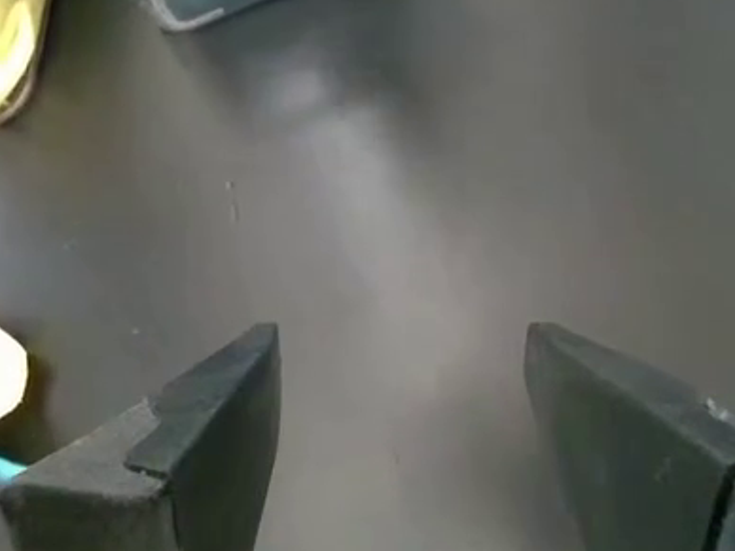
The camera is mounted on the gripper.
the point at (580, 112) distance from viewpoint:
24.6 cm
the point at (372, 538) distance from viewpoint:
22.8 cm
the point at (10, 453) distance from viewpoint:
27.8 cm
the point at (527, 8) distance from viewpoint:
26.3 cm
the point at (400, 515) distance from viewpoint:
22.7 cm
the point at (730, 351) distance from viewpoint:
21.2 cm
